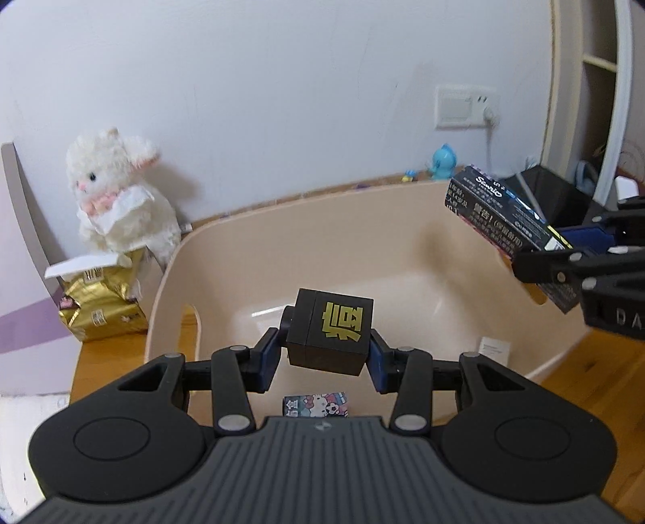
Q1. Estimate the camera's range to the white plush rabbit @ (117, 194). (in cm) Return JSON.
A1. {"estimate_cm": 32.8}

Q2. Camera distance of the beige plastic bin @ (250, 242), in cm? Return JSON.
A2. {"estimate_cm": 27.1}

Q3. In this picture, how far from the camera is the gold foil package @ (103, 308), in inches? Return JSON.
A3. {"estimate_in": 11.3}

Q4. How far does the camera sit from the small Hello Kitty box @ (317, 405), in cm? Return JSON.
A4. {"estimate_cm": 21.1}

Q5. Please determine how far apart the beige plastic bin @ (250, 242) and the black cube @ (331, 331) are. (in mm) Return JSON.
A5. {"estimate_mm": 159}

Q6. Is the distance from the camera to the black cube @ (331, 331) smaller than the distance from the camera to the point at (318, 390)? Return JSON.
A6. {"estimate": true}

